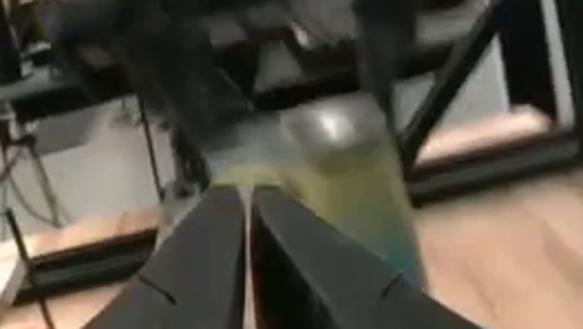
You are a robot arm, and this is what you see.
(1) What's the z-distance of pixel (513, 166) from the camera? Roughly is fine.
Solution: 733mm.
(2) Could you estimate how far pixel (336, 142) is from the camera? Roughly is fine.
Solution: 249mm.
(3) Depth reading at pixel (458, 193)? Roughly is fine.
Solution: 731mm.
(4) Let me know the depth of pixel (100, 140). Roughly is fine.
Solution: 3845mm.
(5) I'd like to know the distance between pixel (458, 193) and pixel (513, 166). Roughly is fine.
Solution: 59mm.
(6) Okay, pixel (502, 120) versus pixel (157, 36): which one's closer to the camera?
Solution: Pixel (157, 36).
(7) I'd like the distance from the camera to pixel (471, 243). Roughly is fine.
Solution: 651mm.
